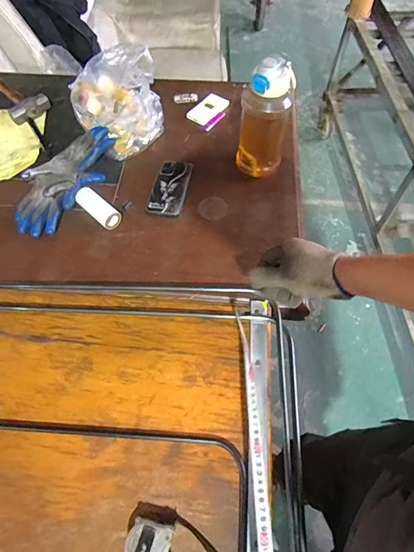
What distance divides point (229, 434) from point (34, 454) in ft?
0.968

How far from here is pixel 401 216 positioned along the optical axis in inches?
71.15

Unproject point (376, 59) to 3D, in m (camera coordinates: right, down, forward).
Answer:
(0.643, -0.822, 1.420)

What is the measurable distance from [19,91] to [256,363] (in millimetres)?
927

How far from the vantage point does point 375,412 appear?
52.09 inches

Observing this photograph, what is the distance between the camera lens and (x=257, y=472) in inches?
19.10

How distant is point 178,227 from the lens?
0.778 metres

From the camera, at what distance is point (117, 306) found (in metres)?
0.681

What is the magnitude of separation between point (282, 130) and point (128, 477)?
2.186 ft

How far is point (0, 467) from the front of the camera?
0.556 metres

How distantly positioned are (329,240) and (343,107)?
748 mm

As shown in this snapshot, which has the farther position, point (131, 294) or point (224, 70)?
point (224, 70)

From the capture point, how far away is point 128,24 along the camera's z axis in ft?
5.712

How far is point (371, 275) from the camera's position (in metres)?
0.459

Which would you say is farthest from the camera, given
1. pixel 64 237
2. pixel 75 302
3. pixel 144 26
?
pixel 144 26

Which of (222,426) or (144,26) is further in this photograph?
(144,26)

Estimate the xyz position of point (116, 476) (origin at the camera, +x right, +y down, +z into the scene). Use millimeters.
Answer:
(-131, 292, 544)

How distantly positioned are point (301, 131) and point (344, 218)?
1.904 feet

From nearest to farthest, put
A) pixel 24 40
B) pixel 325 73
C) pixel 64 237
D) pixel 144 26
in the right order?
pixel 64 237 → pixel 24 40 → pixel 144 26 → pixel 325 73

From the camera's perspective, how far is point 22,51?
1172mm

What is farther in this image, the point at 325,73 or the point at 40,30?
the point at 325,73

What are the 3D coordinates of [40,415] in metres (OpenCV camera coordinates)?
(-0.260, 0.219, 0.585)

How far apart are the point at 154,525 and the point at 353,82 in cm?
209.9
